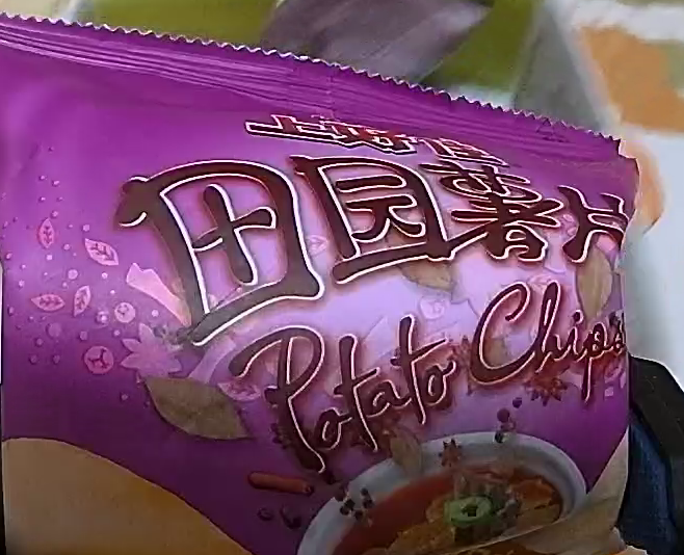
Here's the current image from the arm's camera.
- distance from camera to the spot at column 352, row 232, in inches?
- Roughly 3.0 inches.
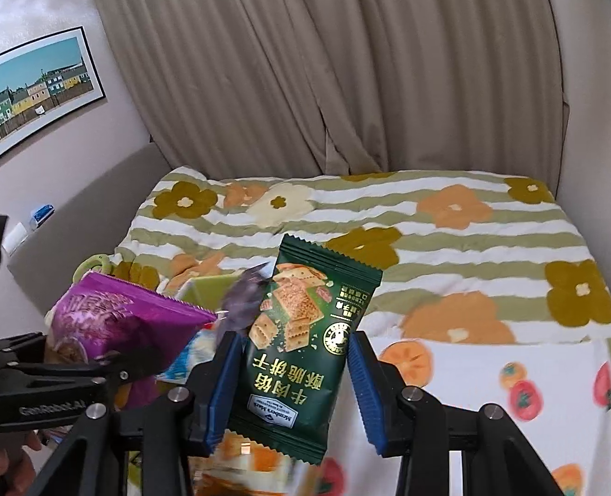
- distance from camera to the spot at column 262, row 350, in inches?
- Roughly 4.3 inches.
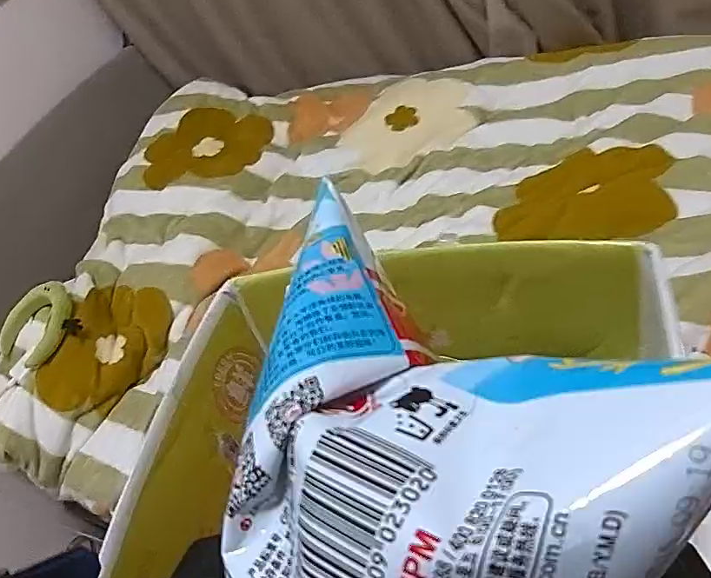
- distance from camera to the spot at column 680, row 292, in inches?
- Roughly 20.8 inches.
